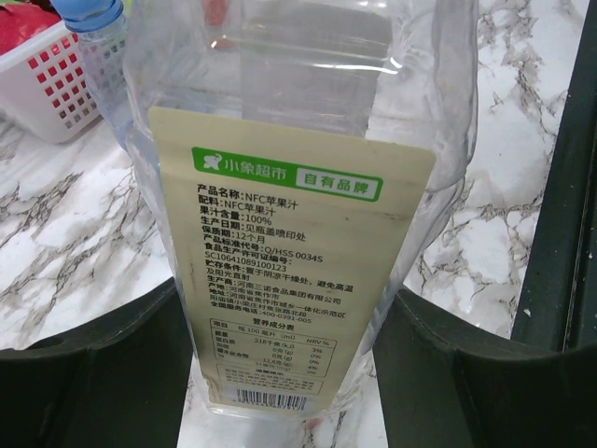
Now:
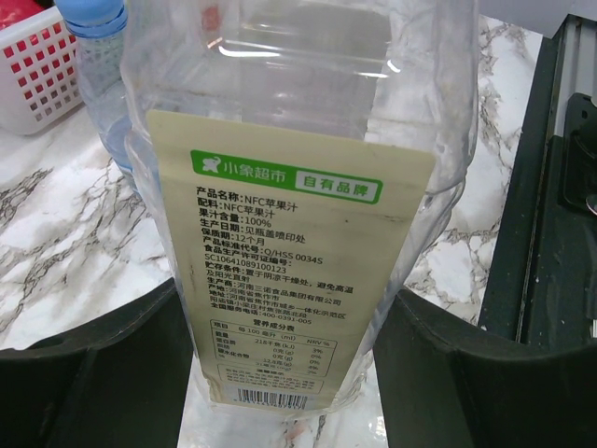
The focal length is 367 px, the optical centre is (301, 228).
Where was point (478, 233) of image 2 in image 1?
[517, 208]
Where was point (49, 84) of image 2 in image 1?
[75, 92]
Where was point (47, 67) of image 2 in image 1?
[70, 75]
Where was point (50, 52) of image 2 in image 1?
[72, 61]
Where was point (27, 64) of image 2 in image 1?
[52, 74]
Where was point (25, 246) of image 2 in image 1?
[58, 245]
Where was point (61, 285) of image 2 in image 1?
[88, 279]
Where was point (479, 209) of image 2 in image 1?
[518, 182]
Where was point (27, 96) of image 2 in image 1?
[55, 105]
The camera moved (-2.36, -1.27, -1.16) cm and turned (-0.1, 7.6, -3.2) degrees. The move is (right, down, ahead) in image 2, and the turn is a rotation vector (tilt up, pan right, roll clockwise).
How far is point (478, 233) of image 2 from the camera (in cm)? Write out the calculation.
In image 1: (517, 208)
Lens distortion: small
Without the rotation = (517, 208) rotated by (0.1, -7.6, 3.2) degrees = (457, 219)
Parallax in x = 457 - 478 = -21 px
Pixels from centre = 457 - 301 = 156 px
Depth = (focal length × move right - pixels from centre × move ahead) / parallax = (367 × (-2.36) - 156 × (-1.16)) / (-21) = (-866.12 - (-180.96)) / (-21) = -685.16 / (-21) = 32.6 cm
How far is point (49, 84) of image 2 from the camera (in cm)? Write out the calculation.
In image 1: (75, 92)
Lens distortion: small
Without the rotation = (75, 92) rotated by (0.1, -7.6, 3.2) degrees = (10, 63)
Parallax in x = 10 - 49 = -39 px
Pixels from centre = 10 - 301 = -291 px
Depth = (focal length × move right - pixels from centre × move ahead) / parallax = (367 × (-2.36) - (-291) × (-1.16)) / (-39) = (-866.12 - 337.56) / (-39) = -1203.68 / (-39) = 30.9 cm
